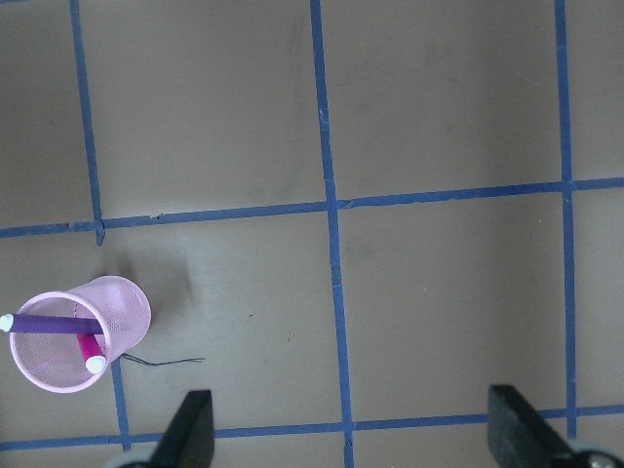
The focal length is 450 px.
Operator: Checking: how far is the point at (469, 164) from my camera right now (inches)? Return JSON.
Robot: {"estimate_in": 18.1}
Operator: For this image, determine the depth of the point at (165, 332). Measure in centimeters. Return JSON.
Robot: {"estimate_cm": 49.0}
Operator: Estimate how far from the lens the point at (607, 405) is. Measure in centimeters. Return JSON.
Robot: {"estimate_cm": 48.0}
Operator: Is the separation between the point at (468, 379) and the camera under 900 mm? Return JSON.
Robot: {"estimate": true}
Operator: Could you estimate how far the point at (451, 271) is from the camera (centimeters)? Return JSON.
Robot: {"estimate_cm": 47.2}
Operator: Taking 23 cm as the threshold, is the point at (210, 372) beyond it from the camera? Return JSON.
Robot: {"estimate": true}
